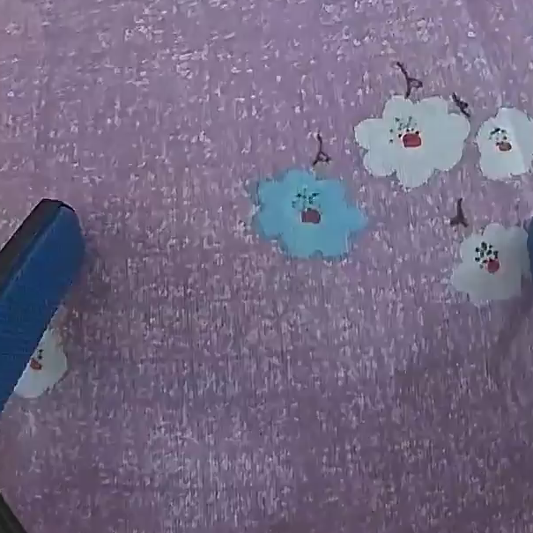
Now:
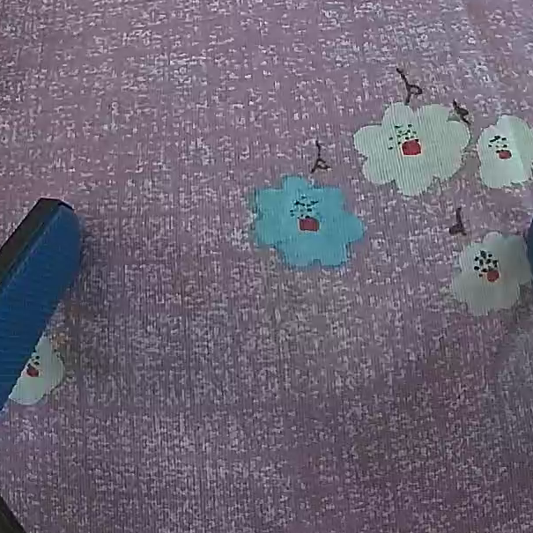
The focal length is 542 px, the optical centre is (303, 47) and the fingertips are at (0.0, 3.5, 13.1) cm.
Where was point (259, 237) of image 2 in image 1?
[261, 229]
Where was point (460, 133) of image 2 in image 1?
[460, 125]
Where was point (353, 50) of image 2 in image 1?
[354, 44]
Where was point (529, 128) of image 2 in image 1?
[528, 120]
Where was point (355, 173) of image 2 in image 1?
[356, 166]
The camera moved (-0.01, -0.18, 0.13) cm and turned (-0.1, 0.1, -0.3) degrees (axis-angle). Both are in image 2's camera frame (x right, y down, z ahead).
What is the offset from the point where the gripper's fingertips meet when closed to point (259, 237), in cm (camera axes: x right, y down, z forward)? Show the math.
Match in image 1: (261, 229)
Lens distortion: small
Without the rotation = (261, 229) rotated by (0.1, -0.1, 0.3) degrees = (259, 228)
Disparity in y = 228 - 237 = -9 px, too small to triangulate
Depth ≈ 11.0 cm
Right of the camera = (x - centre x) * depth / focal length = (259 - 303) * 11.0 / 542 = -0.9 cm
Down from the camera = (y - centre y) * depth / focal length = (237 - 47) * 11.0 / 542 = 3.9 cm
Offset = (right, down, depth) - fingertips = (-0.9, 3.9, 11.0) - (0.0, 3.5, 13.1) = (-0.9, 0.4, -2.1) cm
Would the fingertips close on that exact spot? yes
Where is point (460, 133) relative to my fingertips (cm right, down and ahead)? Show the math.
Match in image 1: (460, 125)
Lens distortion: small
Without the rotation = (460, 125) rotated by (0.1, -0.1, 0.3) degrees = (459, 125)
Disparity in y = 125 - 133 = -8 px, too small to triangulate
Depth ≈ 12.3 cm
Right of the camera = (x - centre x) * depth / focal length = (460 - 303) * 12.3 / 542 = 3.6 cm
Down from the camera = (y - centre y) * depth / focal length = (133 - 47) * 12.3 / 542 = 2.0 cm
Offset = (right, down, depth) - fingertips = (3.6, 2.0, 12.3) - (0.0, 3.5, 13.1) = (3.6, -1.5, -0.8) cm
Would the fingertips close on that exact spot? maybe
